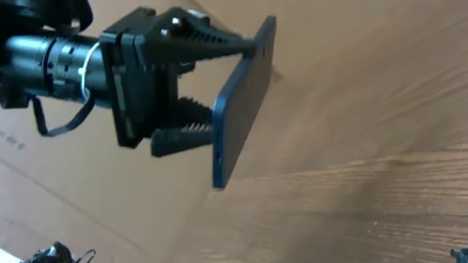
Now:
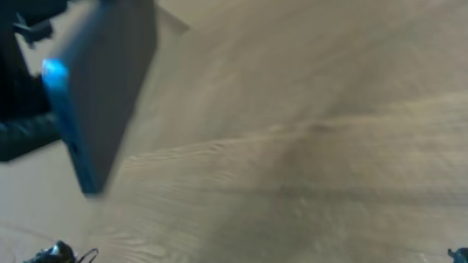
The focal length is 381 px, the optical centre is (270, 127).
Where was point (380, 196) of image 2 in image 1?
[445, 220]
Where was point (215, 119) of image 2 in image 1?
[301, 154]
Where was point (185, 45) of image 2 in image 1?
[279, 90]
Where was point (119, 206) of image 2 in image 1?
[206, 226]
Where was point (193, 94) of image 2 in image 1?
[283, 132]
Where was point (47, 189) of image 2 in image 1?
[147, 204]
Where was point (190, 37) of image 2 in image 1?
[284, 85]
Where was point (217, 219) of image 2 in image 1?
[295, 237]
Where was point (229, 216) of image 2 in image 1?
[307, 235]
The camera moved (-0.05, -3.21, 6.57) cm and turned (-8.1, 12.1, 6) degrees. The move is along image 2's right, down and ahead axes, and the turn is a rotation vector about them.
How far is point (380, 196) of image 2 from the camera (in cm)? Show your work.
In image 1: (445, 220)
Lens distortion: small
Without the rotation = (445, 220) rotated by (8.1, -12.1, -6) degrees = (358, 147)
Disparity in y = 147 − 196 = -49 px
Pixels from centre = 147 − 127 = 20 px
Depth = (focal length × move down − pixels from centre × move ahead) ÷ disparity = (381 × (-3.21) − 20 × 6.57) ÷ (-49) = (-1223.01 − 131.4) ÷ (-49) = -1354.41 ÷ (-49) = 27.6 cm
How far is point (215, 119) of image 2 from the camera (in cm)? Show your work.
In image 1: (301, 154)
Lens distortion: small
Without the rotation = (301, 154) rotated by (8.1, -12.1, -6) degrees = (220, 101)
Disparity in y = 101 − 119 = -18 px
Pixels from centre = 101 − 127 = -26 px
Depth = (focal length × move down − pixels from centre × move ahead) ÷ disparity = (381 × (-3.21) − (-26) × 6.57) ÷ (-18) = (-1223.01 − (-170.82)) ÷ (-18) = -1052.19 ÷ (-18) = 58.5 cm
